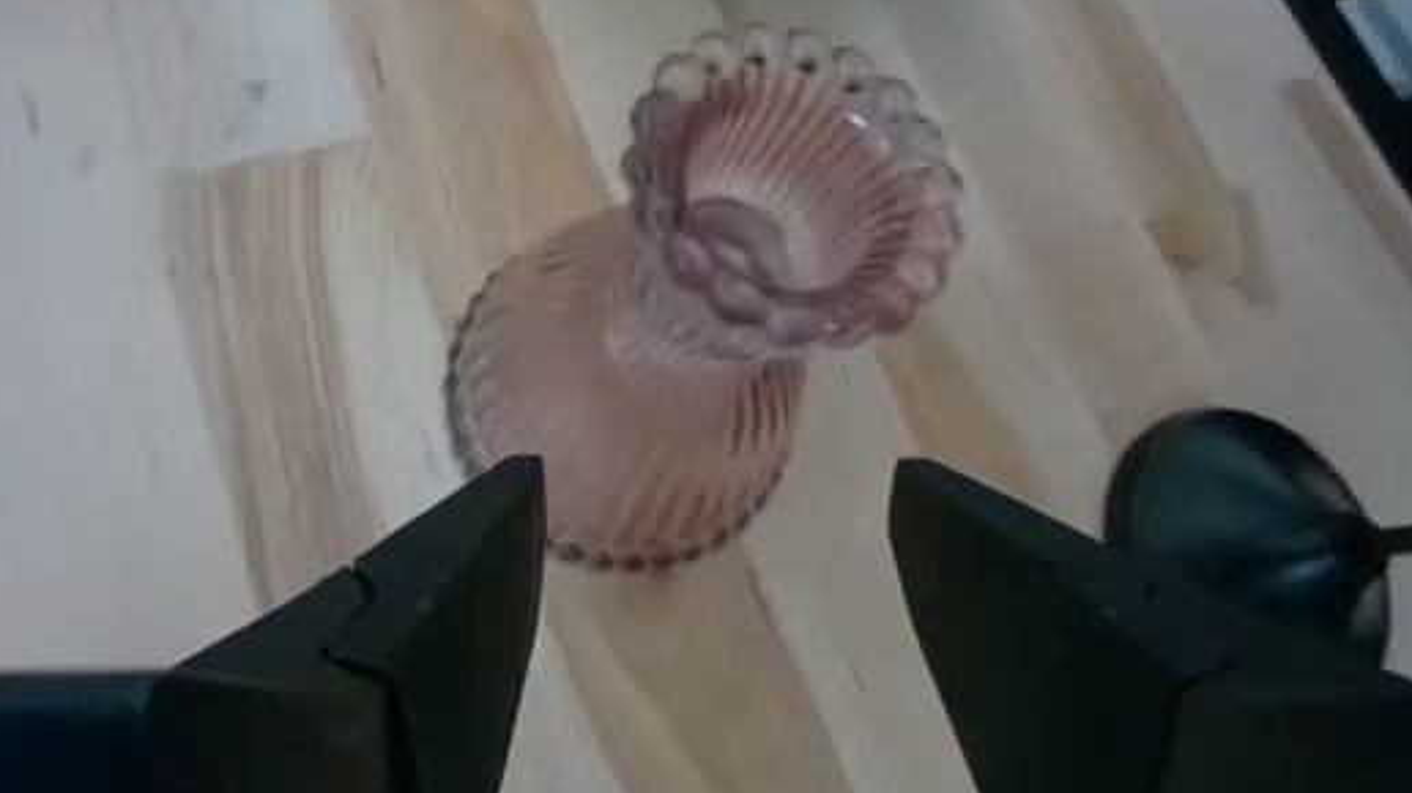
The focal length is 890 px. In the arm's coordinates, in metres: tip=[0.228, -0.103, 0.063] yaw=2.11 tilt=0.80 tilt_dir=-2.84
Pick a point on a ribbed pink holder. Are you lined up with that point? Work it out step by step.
Ribbed pink holder: pixel (704, 288)
Spot straight below the gripper: (624, 571)
Error right in the image ≈ -0.007 m, after correcting for the viewing angle (in raw pixels, the point is right of the landing spot)
Error up in the image ≈ 0.017 m
Image right, in the arm's axes = (cos(yaw), sin(yaw)) = (cos(2.11), sin(2.11)) = (-0.513, 0.858)
Image up, in the arm's axes = (-sin(yaw), cos(yaw)) = (-0.858, -0.513)
Move = error right × image right + error up × image up = -0.007 × (-0.513, 0.858) + 0.017 × (-0.858, -0.513) = (-0.011, -0.015) m
Target = tip + move = (0.228, -0.103) + (-0.011, -0.015) = (0.217, -0.118) m
Length of the move = √((-0.011)² + (-0.015)²) = 0.019 m
Lined up (within 0.02 m)? 0.019 < 0.02, so yes
